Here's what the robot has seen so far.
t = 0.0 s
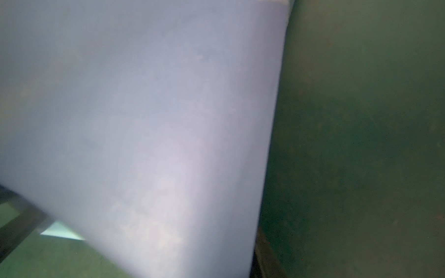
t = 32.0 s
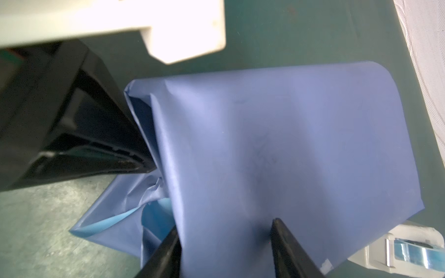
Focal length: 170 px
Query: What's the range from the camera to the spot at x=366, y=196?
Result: roughly 131 mm
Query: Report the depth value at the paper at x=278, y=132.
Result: roughly 108 mm
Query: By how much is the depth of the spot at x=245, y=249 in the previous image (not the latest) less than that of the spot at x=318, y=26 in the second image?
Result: 166 mm
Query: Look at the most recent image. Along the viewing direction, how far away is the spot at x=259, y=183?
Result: roughly 97 mm
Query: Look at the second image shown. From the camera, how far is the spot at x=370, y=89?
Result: roughly 154 mm
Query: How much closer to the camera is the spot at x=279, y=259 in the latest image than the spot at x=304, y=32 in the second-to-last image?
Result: 38 mm
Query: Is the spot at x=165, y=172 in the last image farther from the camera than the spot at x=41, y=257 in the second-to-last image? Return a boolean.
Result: false
